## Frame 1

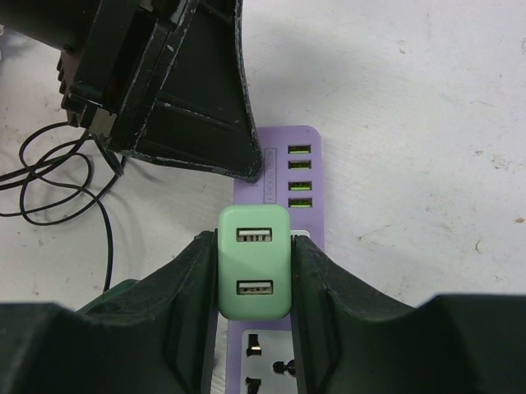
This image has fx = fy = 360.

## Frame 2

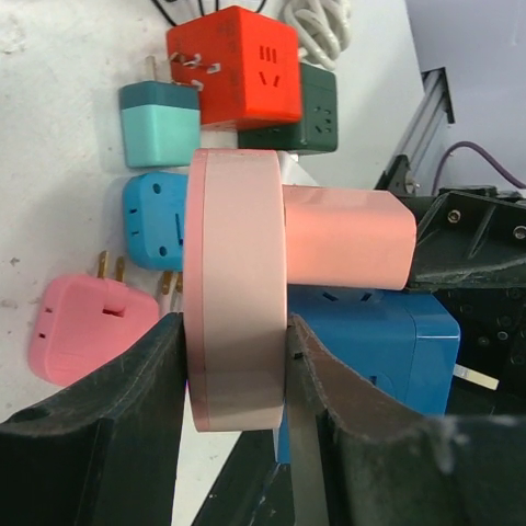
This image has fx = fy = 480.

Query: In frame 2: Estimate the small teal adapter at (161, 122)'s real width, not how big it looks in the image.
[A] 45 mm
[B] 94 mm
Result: [A]
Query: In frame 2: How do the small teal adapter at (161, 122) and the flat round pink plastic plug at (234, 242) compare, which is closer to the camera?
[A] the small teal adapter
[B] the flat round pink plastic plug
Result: [B]
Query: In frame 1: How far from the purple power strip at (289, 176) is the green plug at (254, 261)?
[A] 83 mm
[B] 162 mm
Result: [A]
